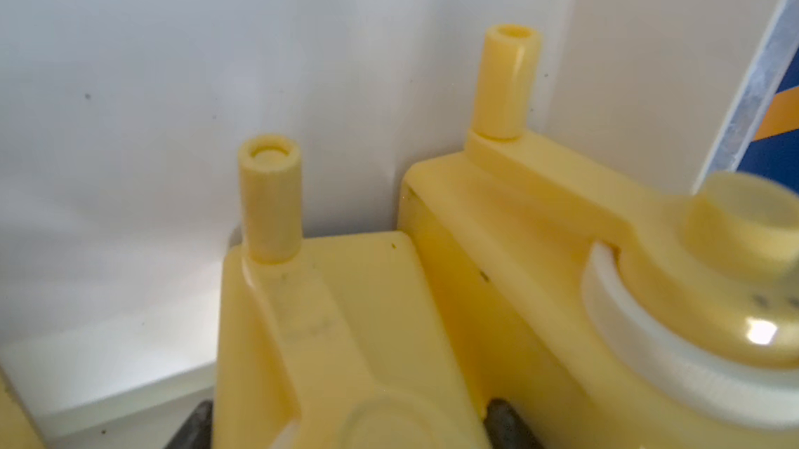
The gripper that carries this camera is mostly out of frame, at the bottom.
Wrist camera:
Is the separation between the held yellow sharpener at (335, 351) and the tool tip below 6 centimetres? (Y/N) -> Y
